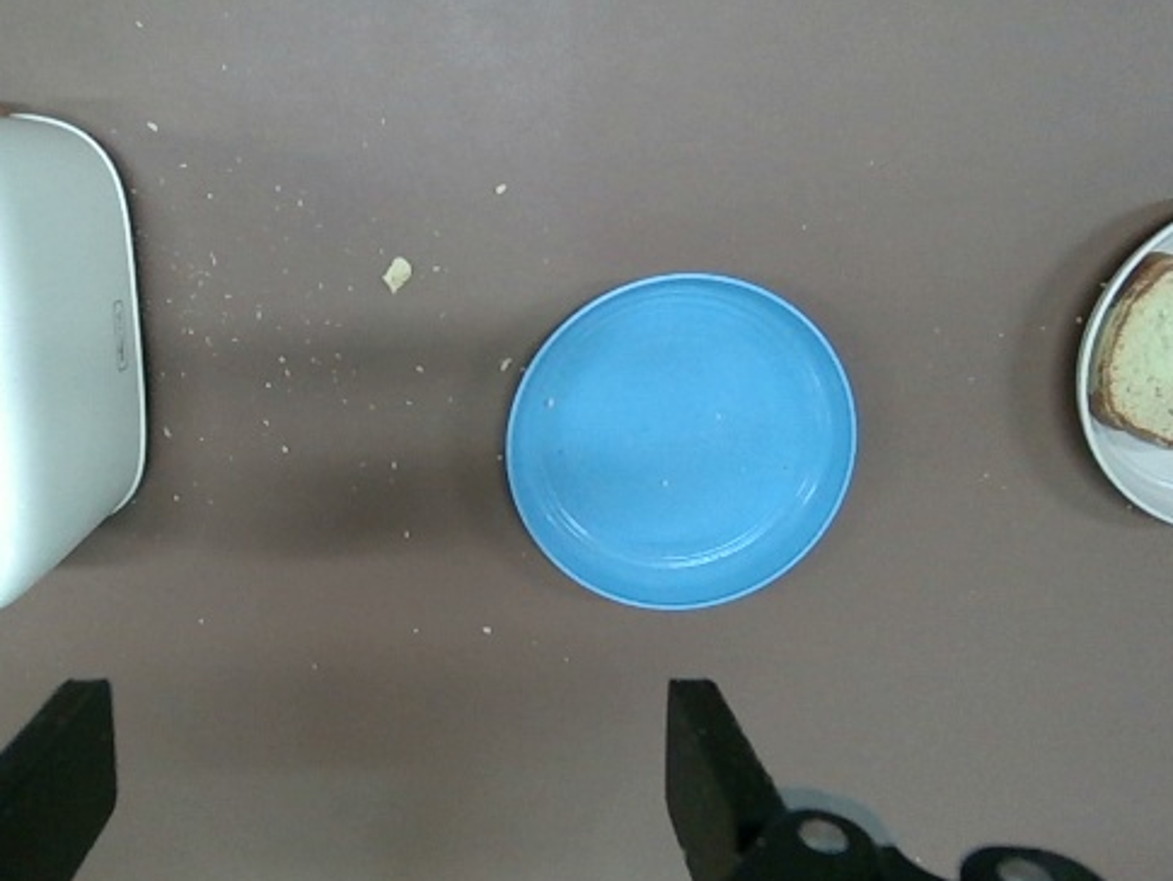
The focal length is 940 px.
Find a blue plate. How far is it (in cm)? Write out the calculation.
Pixel: (683, 446)
Edges: (506, 441), (857, 441)
Size in the image = 857 - 506 = 351 px
Actual size ~ 20.0 cm
Depth = focal length * actual size / size in the image = 940 * 20.0 / 351 = 53.6 cm
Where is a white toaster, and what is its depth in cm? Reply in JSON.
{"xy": [8, 359], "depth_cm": 38.9}
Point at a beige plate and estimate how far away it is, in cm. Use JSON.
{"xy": [1145, 465], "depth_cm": 54.6}
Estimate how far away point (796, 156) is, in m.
0.52
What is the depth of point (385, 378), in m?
0.55
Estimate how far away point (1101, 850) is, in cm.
60.9
